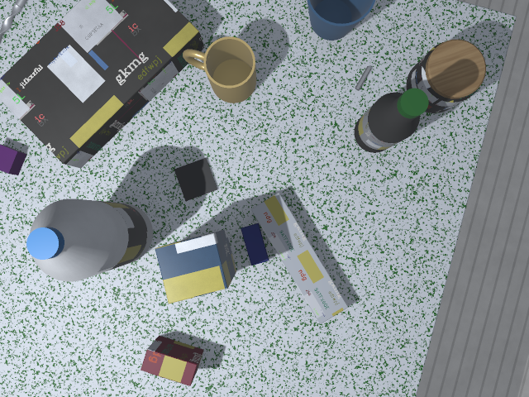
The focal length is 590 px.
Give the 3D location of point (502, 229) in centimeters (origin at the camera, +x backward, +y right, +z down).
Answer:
(-178.7, 71.9, 9.3)

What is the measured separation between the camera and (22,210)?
0.862 metres

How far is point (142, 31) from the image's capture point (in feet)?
2.595

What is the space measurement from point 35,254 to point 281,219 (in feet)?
1.181

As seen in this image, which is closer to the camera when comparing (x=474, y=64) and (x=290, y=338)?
(x=474, y=64)

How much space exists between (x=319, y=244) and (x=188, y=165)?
8.77 inches

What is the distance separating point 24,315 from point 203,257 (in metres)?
0.361

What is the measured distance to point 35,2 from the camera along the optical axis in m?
0.871

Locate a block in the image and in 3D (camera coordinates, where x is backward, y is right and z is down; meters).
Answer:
(254, 244), at (-0.836, -0.013, 0.065)

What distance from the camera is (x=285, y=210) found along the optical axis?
82.2 cm

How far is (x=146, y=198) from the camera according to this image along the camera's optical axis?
2.831 feet

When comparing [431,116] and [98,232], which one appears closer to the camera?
[98,232]

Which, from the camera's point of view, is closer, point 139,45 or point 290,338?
point 139,45

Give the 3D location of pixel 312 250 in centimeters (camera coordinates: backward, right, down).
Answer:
(-82.0, 6.6, 7.1)

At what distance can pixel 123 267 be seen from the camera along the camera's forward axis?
0.860 meters

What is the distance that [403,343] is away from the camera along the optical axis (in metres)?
0.857

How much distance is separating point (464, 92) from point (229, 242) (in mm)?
380

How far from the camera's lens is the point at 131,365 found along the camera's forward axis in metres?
0.856

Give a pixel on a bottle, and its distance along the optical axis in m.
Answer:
[88, 237], 0.599 m
